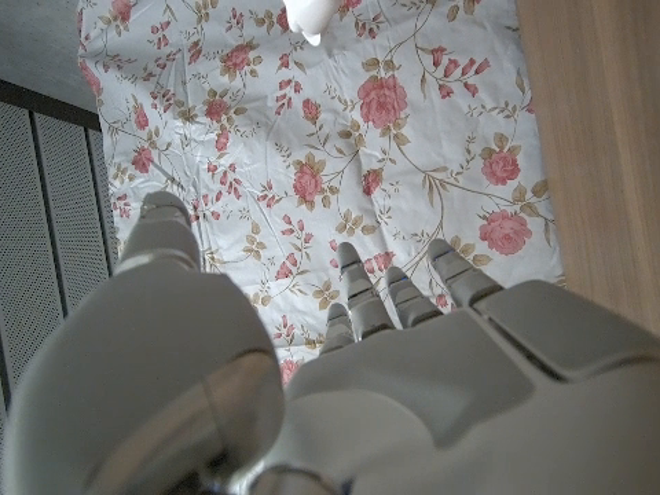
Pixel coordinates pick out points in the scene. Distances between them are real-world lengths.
* **distance between the spot at <246, 30> and the spot at <612, 136>:** 62.2 cm
* **depth order the spot at <222, 173> vs the spot at <362, 109> - farther:** The spot at <222, 173>
* **estimated depth of the spot at <572, 124>:** 32.7 cm
* **the spot at <336, 99> distance from lens:** 54.6 cm
* **the spot at <620, 131> depth value:** 25.3 cm
* **the spot at <246, 30> distance from lens:** 61.9 cm
* **estimated depth of the spot at <612, 136>:** 26.6 cm
